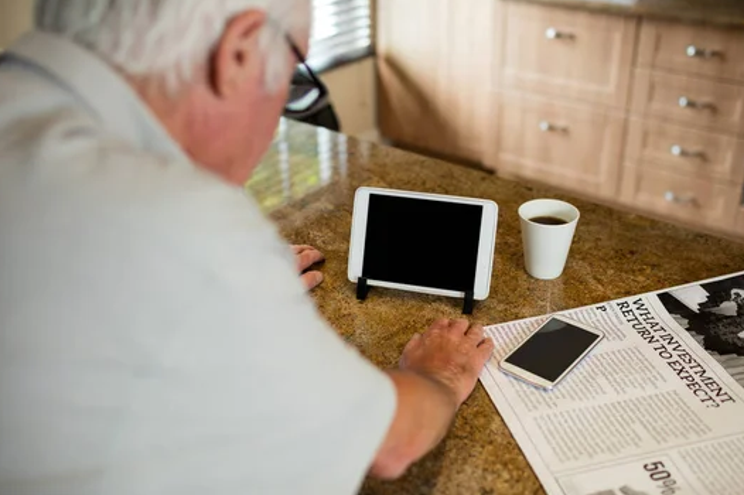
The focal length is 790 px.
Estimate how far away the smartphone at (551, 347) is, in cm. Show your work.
Edge pixels: (499, 366), (602, 335)
Real size parallel to the image plane ≈ 14.3 cm
Size in pixels = √((602 - 499)² + (366 - 335)²) = 108 px
Depth = focal length · real size / size in pixels = 790 · 14.3 / 108 = 104.6 cm
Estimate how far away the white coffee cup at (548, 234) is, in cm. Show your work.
Edge pixels: (548, 198), (548, 280)
Real size parallel to the image plane ≈ 12.5 cm
Size in pixels = 280 - 198 = 82 px
Depth = focal length · real size / size in pixels = 790 · 12.5 / 82 = 120.4 cm
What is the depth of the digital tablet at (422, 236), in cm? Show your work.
Edge pixels: (350, 233), (494, 249)
Real size parallel to the image plane ≈ 21.4 cm
Size in pixels = √((494 - 350)² + (249 - 233)²) = 145 px
Depth = focal length · real size / size in pixels = 790 · 21.4 / 145 = 116.6 cm
